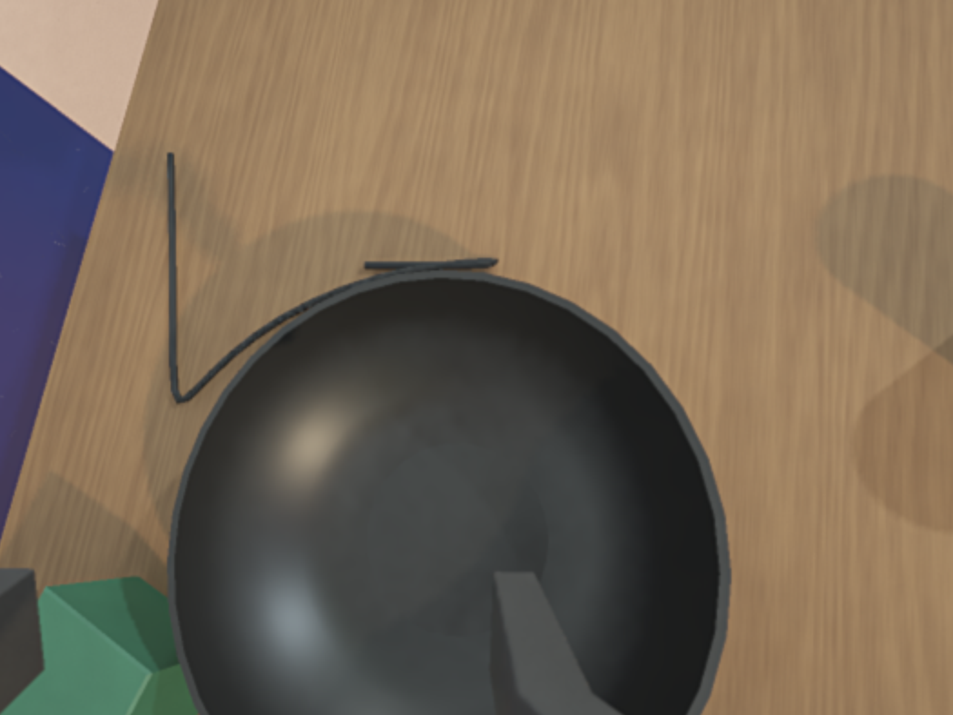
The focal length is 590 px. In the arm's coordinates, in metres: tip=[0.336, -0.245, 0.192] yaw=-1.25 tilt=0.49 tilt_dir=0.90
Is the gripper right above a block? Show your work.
Block: at (82, 714)
Going straight down, the gripper lands at: (464, 563)
Offset right in the picture ≈ -0.133 m
Offset up in the picture ≈ -0.053 m
Picture right, in the arm's axes = (cos(yaw), sin(yaw)) = (cos(-1.25), sin(-1.25)) = (0.315, -0.949)
Picture up, in the arm's axes = (-sin(yaw), cos(yaw)) = (0.949, 0.315)
Move = offset right × picture right + offset up × picture up = -0.133 × (0.315, -0.949) + (-0.053) × (0.949, 0.315) = (-0.092, 0.110) m
Goal = tip + move = (0.336, -0.245) + (-0.092, 0.110) = (0.244, -0.135) m
Length of the move = √((-0.092)² + 0.110²) = 0.143 m
Lined up (within 0.02 m)? 0.143 ≥ 0.02, so no
